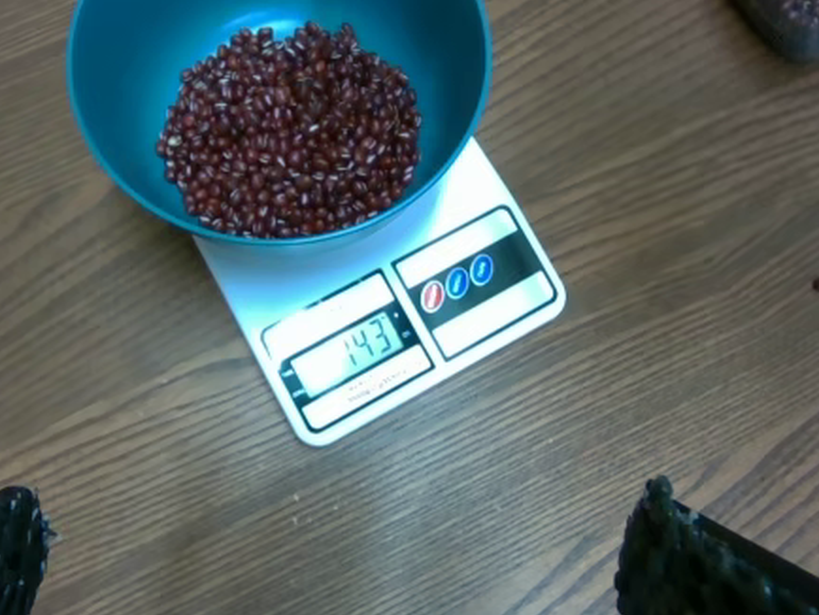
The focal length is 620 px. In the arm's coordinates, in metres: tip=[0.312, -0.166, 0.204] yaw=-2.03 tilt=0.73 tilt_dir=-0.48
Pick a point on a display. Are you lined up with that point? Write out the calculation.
Display: at (365, 344)
Going straight down, the gripper lands at: (331, 494)
Offset right in the image ~ 0.014 m
Offset up in the image ~ 0.071 m
Image right, in the arm's axes = (cos(yaw), sin(yaw)) = (cos(-2.03), sin(-2.03)) = (-0.443, -0.896)
Image up, in the arm's axes = (-sin(yaw), cos(yaw)) = (0.896, -0.443)
Move = offset right * image right + offset up * image up = 0.014 * (-0.443, -0.896) + 0.071 * (0.896, -0.443) = (0.057, -0.044) m
Goal = tip + move = (0.312, -0.166) + (0.057, -0.044) = (0.369, -0.210) m
Length of the move = sqrt(0.057**2 + (-0.044)**2) = 0.072 m
Lined up (within 0.02 m)? 0.072 >= 0.02, so no
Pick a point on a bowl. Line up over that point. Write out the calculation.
Bowl: at (159, 14)
Going straight down, the gripper lands at: (331, 494)
Offset right in the image ~ -0.084 m
Offset up in the image ~ 0.212 m
Image right, in the arm's axes = (cos(yaw), sin(yaw)) = (cos(-2.03), sin(-2.03)) = (-0.443, -0.896)
Image up, in the arm's axes = (-sin(yaw), cos(yaw)) = (0.896, -0.443)
Move = offset right * image right + offset up * image up = -0.084 * (-0.443, -0.896) + 0.212 * (0.896, -0.443) = (0.227, -0.019) m
Goal = tip + move = (0.312, -0.166) + (0.227, -0.019) = (0.539, -0.185) m
Length of the move = sqrt(0.227**2 + (-0.019)**2) = 0.228 m
Lined up before the move (within 0.02 m)? 0.228 >= 0.02, so no
